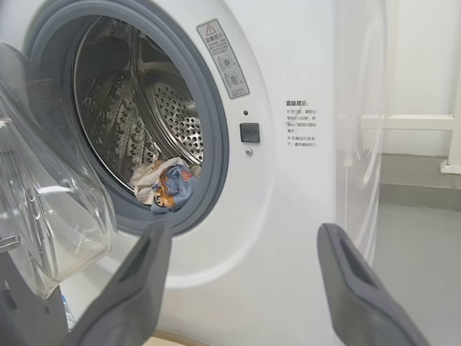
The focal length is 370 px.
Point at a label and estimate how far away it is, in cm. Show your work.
Pixel: (212, 32)
Edges: (206, 22), (241, 96)
Apparent size = √((241 − 206)² + (96 − 22)²) = 82 px
True size ≈ 8.3 cm
Depth = focal length × true size ÷ apparent size = 370 × 8.3 ÷ 82 = 37.5 cm
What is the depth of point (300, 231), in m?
0.428
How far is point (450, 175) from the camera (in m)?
1.205
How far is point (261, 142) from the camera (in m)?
0.416
